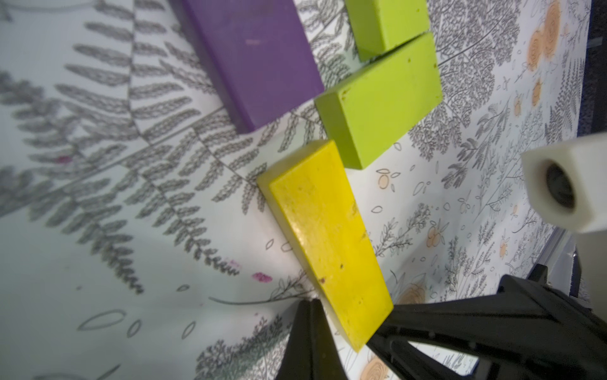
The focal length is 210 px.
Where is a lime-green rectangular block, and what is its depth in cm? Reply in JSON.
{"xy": [386, 22], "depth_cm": 7.8}
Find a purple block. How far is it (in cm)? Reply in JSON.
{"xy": [247, 38], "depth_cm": 5.5}
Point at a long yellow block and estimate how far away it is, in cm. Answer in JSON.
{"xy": [304, 185], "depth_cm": 6.9}
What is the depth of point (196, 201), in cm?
6.8
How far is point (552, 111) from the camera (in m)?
0.24
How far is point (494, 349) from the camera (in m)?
0.09
